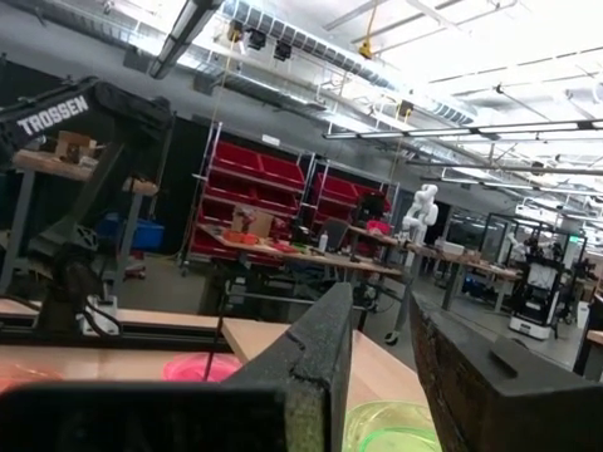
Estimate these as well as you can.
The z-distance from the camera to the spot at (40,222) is 2.6 m.
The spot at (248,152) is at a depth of 3.9 m.
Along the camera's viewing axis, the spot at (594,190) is 4.6 m out.
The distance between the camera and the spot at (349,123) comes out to 5.1 m.
